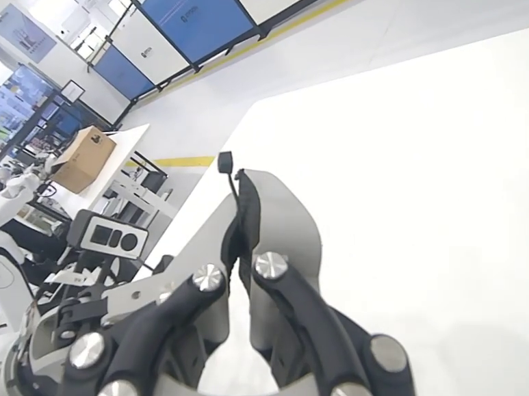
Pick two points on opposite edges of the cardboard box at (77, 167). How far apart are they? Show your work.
Actual size ≈ 36.7 cm
Endpoints: (63, 186), (103, 133)
Size in the image = √((103 - 63)² + (186 - 133)²) = 66 px
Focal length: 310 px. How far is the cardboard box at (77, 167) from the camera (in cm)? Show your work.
Distance = focal length × actual size / size in the image = 310 × 36.7 / 66 = 172.4 cm
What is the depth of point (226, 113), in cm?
260.3
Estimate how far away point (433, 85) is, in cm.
38.4
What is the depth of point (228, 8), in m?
2.975
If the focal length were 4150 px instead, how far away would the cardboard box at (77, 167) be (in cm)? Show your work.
Distance = focal length × actual size / size in the image = 4150 × 36.7 / 66 = 2307.7 cm
